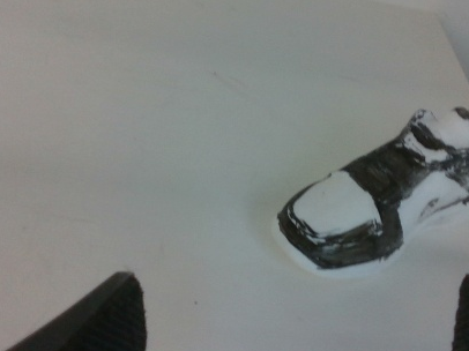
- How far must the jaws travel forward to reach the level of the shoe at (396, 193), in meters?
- About 0.158 m, forward only.
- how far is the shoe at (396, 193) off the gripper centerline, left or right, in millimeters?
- 59 mm right, more or less.
